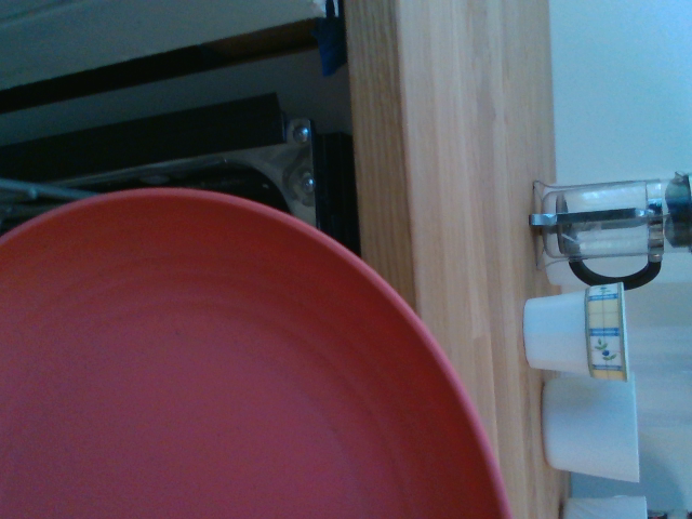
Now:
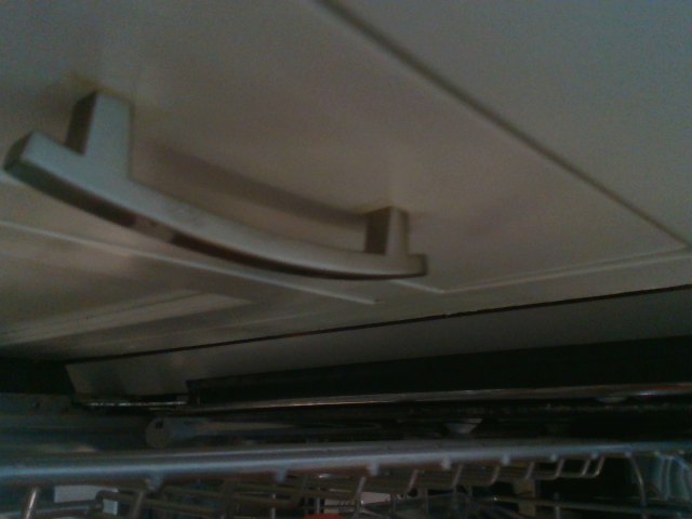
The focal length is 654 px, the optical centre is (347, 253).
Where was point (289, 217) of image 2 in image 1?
out of view
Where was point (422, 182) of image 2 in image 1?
out of view
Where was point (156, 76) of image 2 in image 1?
out of view
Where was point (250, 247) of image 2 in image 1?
out of view
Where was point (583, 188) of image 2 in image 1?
out of view
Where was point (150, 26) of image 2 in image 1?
out of view
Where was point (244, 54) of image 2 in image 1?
out of view
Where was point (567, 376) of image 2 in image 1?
[107, 159]
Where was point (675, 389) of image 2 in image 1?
[194, 163]
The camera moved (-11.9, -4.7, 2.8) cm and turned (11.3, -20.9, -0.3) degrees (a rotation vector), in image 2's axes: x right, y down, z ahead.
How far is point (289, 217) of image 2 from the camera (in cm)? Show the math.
In image 1: out of view, so can't triangulate
Estimated depth ~ 21.5 cm
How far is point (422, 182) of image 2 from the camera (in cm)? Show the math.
In image 1: out of view, so can't triangulate
Estimated depth ~ 18.7 cm
